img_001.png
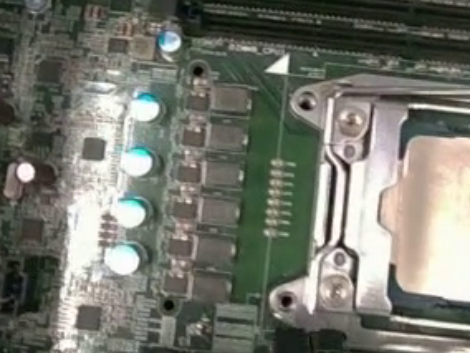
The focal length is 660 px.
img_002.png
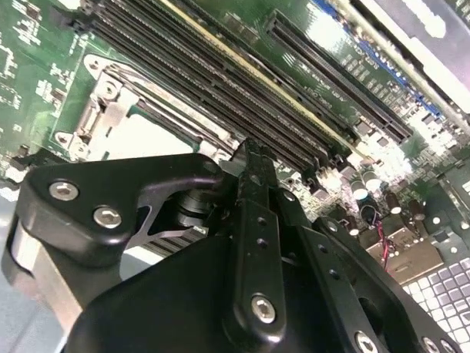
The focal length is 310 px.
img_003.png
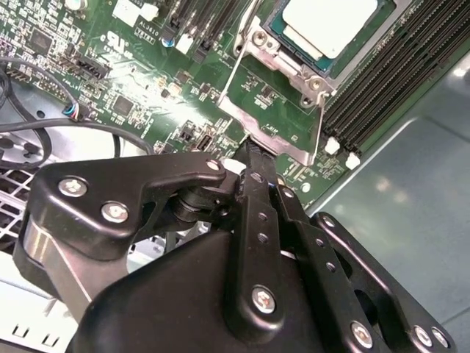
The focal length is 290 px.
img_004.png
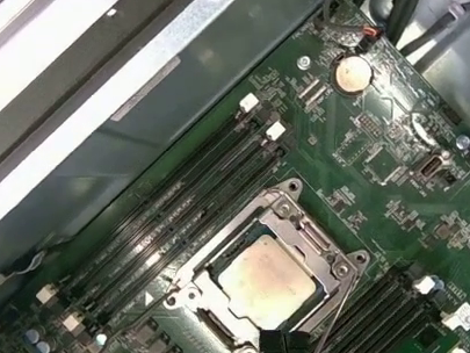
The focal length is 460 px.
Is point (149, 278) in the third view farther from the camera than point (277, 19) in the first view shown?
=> no
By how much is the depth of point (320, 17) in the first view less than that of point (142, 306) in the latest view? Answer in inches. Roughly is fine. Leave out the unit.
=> 3
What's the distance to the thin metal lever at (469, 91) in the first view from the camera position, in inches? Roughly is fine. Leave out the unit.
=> 7
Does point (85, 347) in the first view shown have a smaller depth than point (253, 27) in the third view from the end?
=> no
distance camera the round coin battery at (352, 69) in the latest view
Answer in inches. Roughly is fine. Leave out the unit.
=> 10
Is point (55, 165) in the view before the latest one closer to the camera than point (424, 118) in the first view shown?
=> yes
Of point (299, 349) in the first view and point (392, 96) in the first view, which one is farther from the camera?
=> point (392, 96) in the first view
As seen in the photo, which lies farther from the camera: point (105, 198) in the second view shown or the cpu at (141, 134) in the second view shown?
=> cpu at (141, 134) in the second view shown
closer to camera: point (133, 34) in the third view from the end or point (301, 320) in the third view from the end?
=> point (301, 320) in the third view from the end
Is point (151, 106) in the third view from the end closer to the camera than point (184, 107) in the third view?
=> yes
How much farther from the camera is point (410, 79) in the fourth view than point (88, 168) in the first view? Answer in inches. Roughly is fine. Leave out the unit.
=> 3
